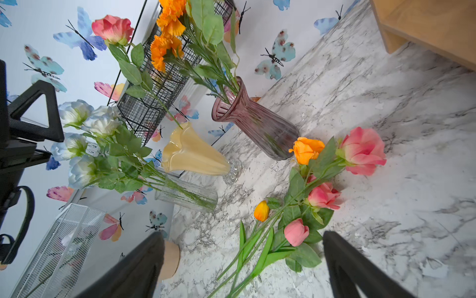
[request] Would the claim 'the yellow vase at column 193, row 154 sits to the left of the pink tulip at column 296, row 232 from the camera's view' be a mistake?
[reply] No.
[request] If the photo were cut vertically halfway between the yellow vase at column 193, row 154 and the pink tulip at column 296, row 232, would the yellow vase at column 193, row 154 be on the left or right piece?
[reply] Left.
